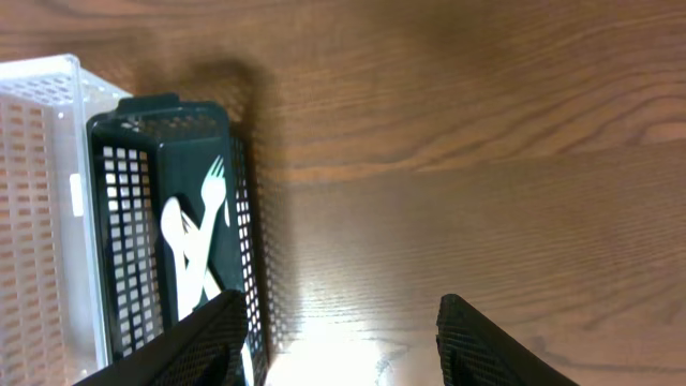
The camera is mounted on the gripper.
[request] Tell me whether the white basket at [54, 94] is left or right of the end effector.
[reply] left
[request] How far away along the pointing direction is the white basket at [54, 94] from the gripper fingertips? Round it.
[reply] 28 cm
